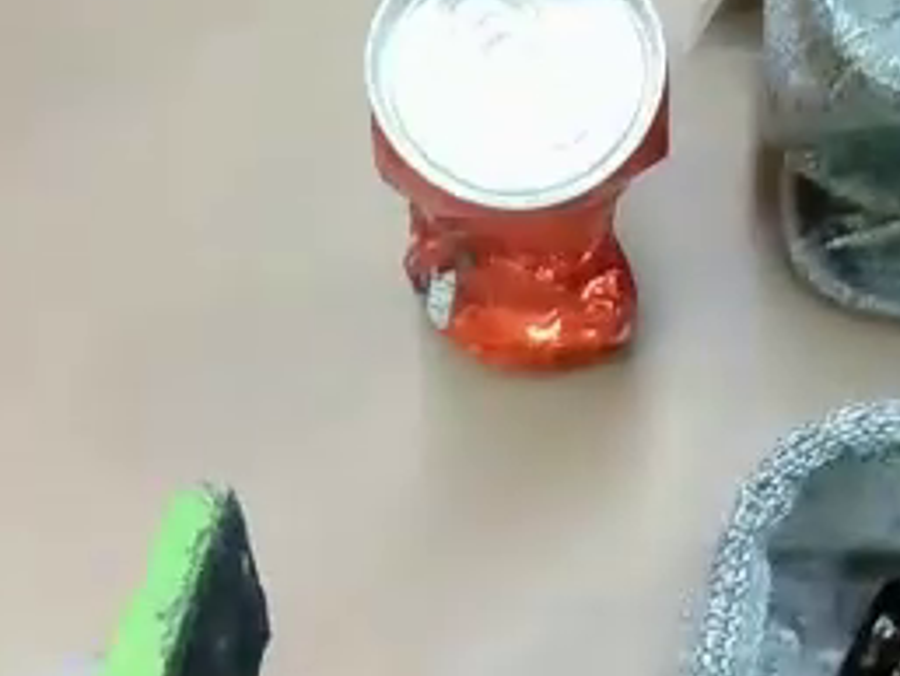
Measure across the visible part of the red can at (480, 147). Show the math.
Actual size ≈ 5.1 cm
Opposite edges: (376, 147), (667, 147)
Size in the image = 667 - 376 = 291 px
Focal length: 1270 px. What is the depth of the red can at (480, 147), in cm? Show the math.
Depth = focal length * actual size / size in the image = 1270 * 5.1 / 291 = 22.3 cm
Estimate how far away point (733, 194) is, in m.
0.323
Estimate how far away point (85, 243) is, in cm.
36.4
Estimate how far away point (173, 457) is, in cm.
32.2
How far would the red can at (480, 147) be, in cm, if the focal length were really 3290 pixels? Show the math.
Depth = focal length * actual size / size in the image = 3290 * 5.1 / 291 = 57.7 cm
